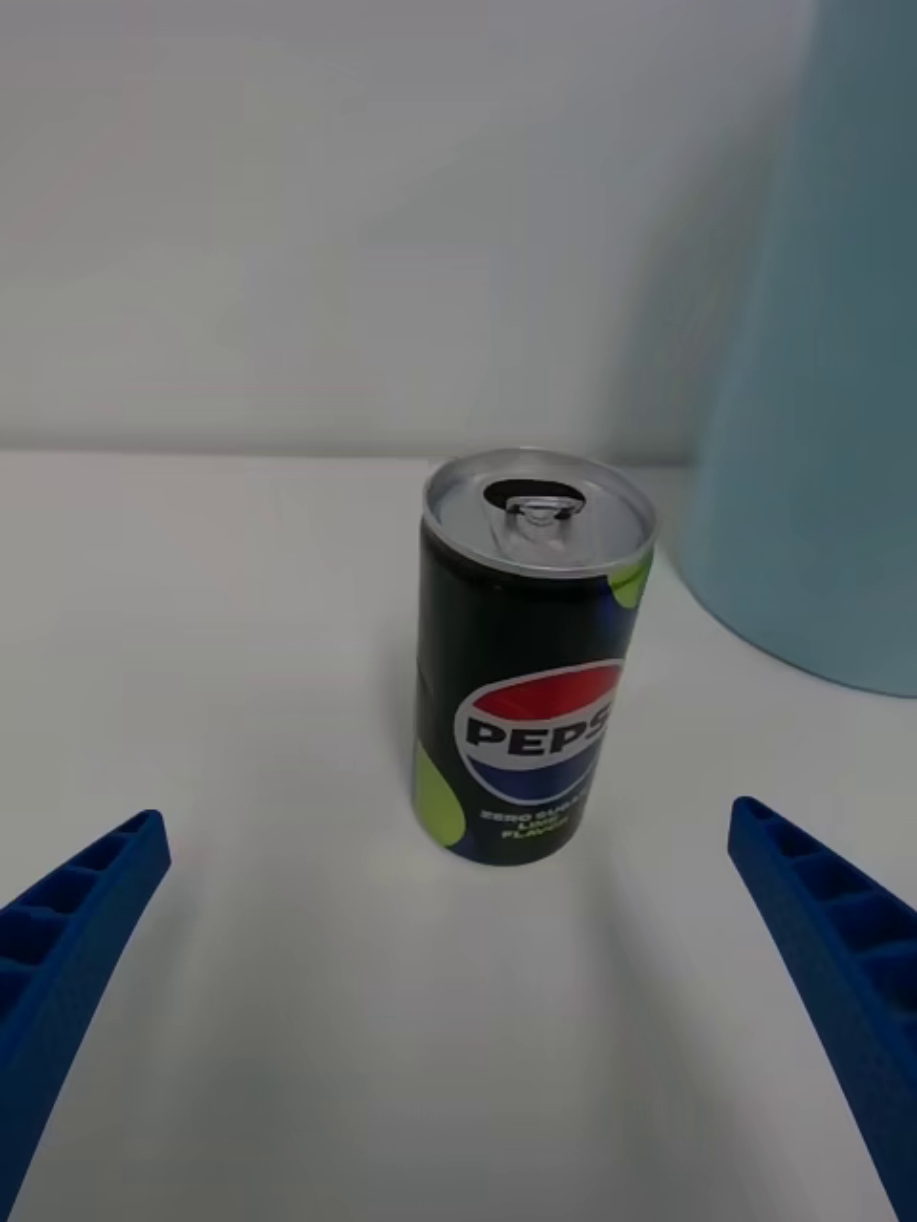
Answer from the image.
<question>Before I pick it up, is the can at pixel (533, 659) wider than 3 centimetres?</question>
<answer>Yep.</answer>
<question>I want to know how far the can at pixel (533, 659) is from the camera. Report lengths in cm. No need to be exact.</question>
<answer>Approximately 16 centimetres.</answer>
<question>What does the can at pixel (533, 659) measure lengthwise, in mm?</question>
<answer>It's 110 millimetres long.</answer>
